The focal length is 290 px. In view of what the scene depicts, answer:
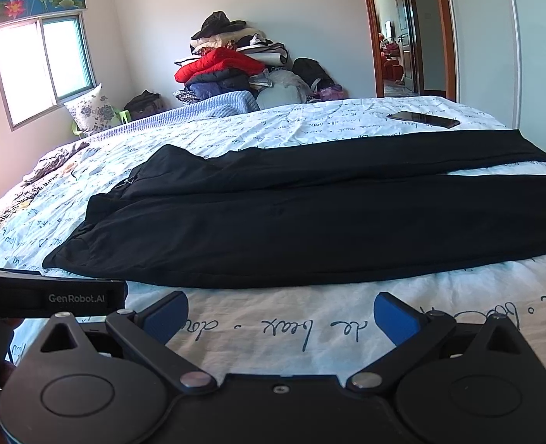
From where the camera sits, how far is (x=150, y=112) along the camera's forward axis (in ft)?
8.457

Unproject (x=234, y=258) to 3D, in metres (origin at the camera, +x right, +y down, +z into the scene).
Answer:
(-0.033, 0.031, 0.238)

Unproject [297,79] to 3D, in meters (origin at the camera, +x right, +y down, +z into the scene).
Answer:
(0.185, -1.133, 2.082)

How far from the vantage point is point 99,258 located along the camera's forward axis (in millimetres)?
289

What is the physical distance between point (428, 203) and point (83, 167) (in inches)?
38.67

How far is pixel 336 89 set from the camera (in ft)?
7.274

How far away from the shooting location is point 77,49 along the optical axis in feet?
6.493

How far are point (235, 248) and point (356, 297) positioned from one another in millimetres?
117

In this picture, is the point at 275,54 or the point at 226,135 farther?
the point at 275,54

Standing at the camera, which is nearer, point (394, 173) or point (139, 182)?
point (394, 173)

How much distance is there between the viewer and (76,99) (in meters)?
1.927

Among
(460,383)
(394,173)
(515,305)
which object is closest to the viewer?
(460,383)

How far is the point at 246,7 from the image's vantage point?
210.0 cm

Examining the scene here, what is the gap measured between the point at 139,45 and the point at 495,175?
331.0cm

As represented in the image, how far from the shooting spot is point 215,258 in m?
0.245

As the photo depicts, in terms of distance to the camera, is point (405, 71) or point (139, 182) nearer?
point (139, 182)

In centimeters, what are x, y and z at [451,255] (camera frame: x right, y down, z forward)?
(13.7, 2.5, 18.9)

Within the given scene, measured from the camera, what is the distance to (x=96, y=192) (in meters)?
0.510

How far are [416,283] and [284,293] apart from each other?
0.094 m

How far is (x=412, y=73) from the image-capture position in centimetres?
353.6

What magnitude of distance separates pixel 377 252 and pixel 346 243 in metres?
0.028

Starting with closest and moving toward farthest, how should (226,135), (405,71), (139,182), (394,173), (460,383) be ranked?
(460,383), (394,173), (139,182), (226,135), (405,71)

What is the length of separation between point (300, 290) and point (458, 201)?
0.183 meters
